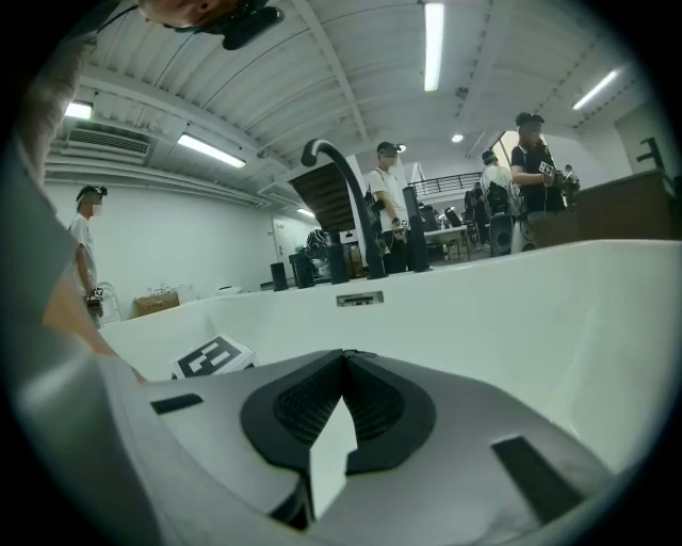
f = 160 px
### Based on this photo, what's the distance between the spot at pixel <480, 301> and the spot at pixel <312, 182>?
A) 9.13 m B) 2.66 m C) 4.02 m D) 6.06 m
C)

### Need the farther of the spot at pixel <330, 178> and the spot at pixel <374, 342> from the camera.
A) the spot at pixel <330, 178> B) the spot at pixel <374, 342>
A)

### Depth reading at the spot at pixel <240, 265>?
A) 3.43 m B) 1.56 m
A)

### What's the range from the camera to the spot at pixel <480, 301>?
A) 0.27 m B) 0.41 m C) 0.12 m D) 0.18 m
A)

### Let me know how far beyond the spot at pixel <402, 142> the spot at pixel <279, 208> sits along the viewing direction.
A) 1.18 m B) 4.12 m C) 2.21 m
C)

